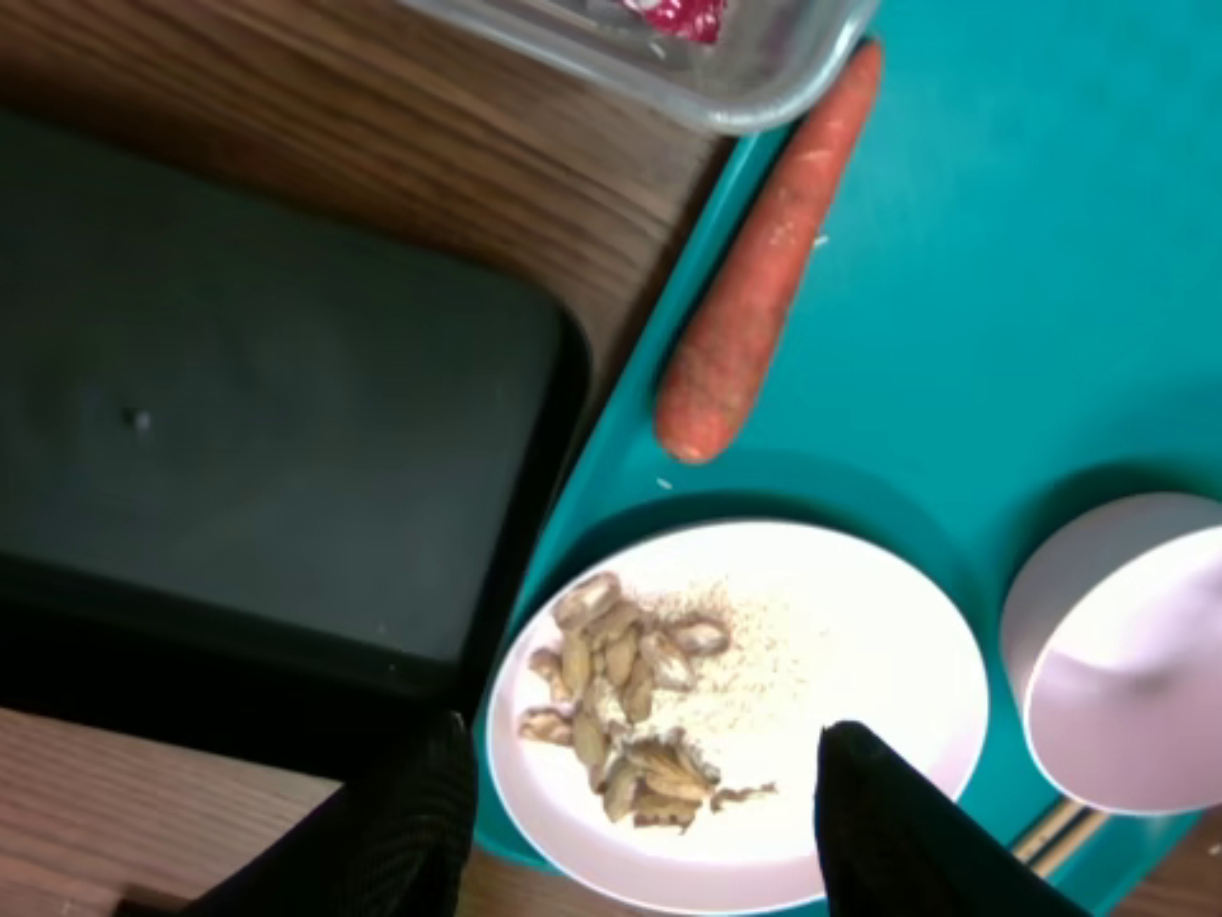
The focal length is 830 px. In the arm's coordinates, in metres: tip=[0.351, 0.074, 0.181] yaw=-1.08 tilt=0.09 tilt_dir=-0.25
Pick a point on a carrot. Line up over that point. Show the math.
Carrot: at (734, 332)
Where the gripper would land: (612, 346)
Error right in the picture ≈ 0.035 m
Error up in the picture ≈ 0.011 m
Picture right, in the arm's axes = (cos(yaw), sin(yaw)) = (cos(-1.08), sin(-1.08)) = (0.471, -0.882)
Picture up, in the arm's axes = (-sin(yaw), cos(yaw)) = (0.882, 0.471)
Move = error right * picture right + error up * picture up = 0.035 * (0.471, -0.882) + 0.011 * (0.882, 0.471) = (0.026, -0.026) m
Target = tip + move = (0.351, 0.074) + (0.026, -0.026) = (0.377, 0.048) m
Length of the move = sqrt(0.026^2 + (-0.026)^2) = 0.037 m
Lined up before the move (within 0.02 m)? 0.037 >= 0.02, so no
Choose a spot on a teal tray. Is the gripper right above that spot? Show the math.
Teal tray: at (1131, 296)
Where the gripper would land: (612, 346)
Error right in the picture ≈ 0.167 m
Error up in the picture ≈ 0.017 m
Picture right, in the arm's axes = (cos(yaw), sin(yaw)) = (cos(-1.08), sin(-1.08)) = (0.471, -0.882)
Picture up, in the arm's axes = (-sin(yaw), cos(yaw)) = (0.882, 0.471)
Move = error right * picture right + error up * picture up = 0.167 * (0.471, -0.882) + 0.017 * (0.882, 0.471) = (0.094, -0.139) m
Target = tip + move = (0.351, 0.074) + (0.094, -0.139) = (0.445, -0.065) m
Length of the move = sqrt(0.094^2 + (-0.139)^2) = 0.168 m
Lined up (within 0.02 m)? 0.168 >= 0.02, so no
